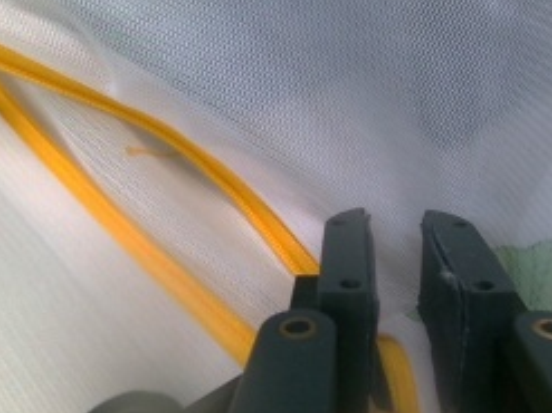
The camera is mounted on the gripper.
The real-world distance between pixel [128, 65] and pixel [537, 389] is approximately 12cm.
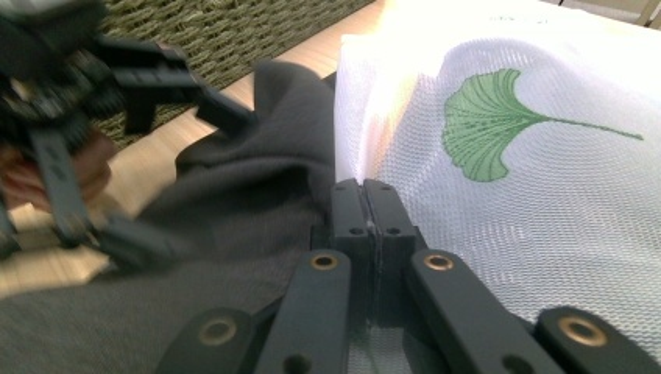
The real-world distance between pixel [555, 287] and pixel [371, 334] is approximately 8cm.
